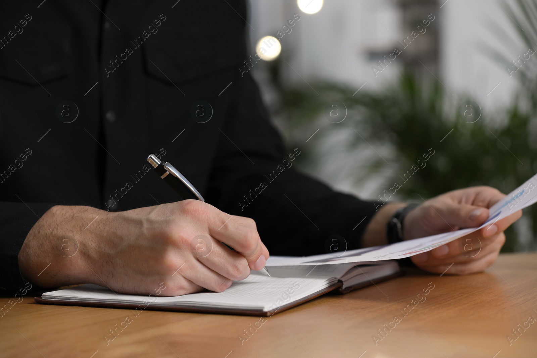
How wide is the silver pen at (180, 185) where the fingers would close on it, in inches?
0.5 in
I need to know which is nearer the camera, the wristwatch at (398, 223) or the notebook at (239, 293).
the notebook
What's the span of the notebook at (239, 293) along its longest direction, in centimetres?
25.0 cm
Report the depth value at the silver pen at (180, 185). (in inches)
20.1 in
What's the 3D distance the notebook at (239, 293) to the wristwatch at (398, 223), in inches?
9.0 in
